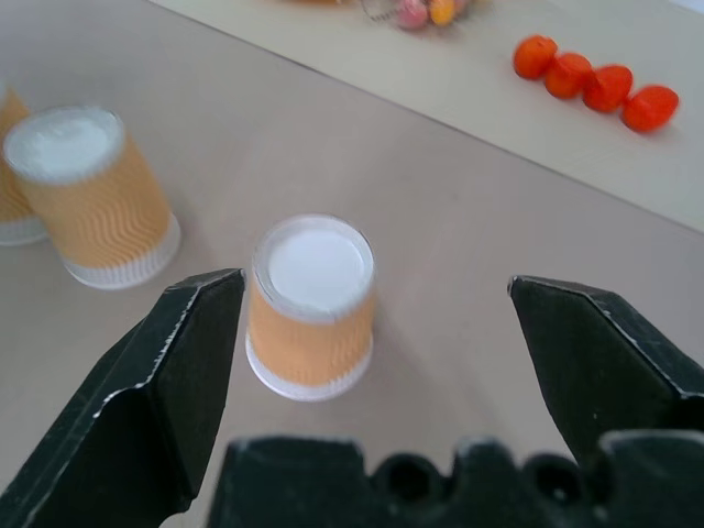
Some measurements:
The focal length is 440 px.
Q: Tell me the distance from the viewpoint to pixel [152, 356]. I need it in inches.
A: The z-distance from the camera to pixel [152, 356] is 2.4 inches.
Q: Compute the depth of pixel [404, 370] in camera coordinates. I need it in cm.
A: The camera is separated from pixel [404, 370] by 24.6 centimeters.
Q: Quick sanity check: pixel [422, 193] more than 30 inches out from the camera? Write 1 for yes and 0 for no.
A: 0
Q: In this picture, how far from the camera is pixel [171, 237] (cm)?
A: Pixel [171, 237] is at a depth of 27.5 centimeters.
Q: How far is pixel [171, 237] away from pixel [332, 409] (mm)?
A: In the real scene, pixel [171, 237] and pixel [332, 409] are separated by 147 millimeters, point to point.
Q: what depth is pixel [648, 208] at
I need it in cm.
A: The camera is separated from pixel [648, 208] by 34.7 centimeters.
